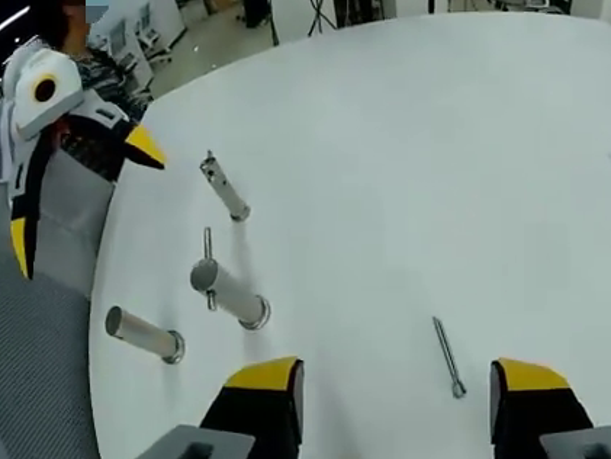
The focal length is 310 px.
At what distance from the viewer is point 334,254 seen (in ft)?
0.714

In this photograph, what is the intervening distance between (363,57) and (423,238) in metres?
0.306

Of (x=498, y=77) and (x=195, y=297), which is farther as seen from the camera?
(x=498, y=77)

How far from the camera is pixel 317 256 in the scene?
0.221 meters

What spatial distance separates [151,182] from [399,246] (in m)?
0.299

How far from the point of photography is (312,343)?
0.186m

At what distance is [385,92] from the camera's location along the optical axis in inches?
12.46

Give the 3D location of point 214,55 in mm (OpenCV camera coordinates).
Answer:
(-1077, -1793, 2817)

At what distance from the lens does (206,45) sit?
318.5cm

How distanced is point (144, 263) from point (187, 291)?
72 millimetres

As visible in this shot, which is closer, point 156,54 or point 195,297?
point 195,297

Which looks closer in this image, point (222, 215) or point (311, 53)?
point (222, 215)

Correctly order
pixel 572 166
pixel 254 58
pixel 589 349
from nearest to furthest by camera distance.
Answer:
1. pixel 589 349
2. pixel 572 166
3. pixel 254 58

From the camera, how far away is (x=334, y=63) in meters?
0.388

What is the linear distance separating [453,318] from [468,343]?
1.9 centimetres

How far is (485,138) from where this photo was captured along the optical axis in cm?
24.0

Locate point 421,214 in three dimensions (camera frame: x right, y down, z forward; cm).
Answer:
(8.5, -1.1, 21.6)

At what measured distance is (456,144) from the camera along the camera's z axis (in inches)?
9.66

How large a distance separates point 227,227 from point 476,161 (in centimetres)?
22.2

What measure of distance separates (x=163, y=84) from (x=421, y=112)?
3.324 m

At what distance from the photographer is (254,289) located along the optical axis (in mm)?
221

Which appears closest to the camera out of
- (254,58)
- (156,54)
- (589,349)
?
(589,349)

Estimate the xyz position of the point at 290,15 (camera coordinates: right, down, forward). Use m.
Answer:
(-0.180, -1.367, 1.653)
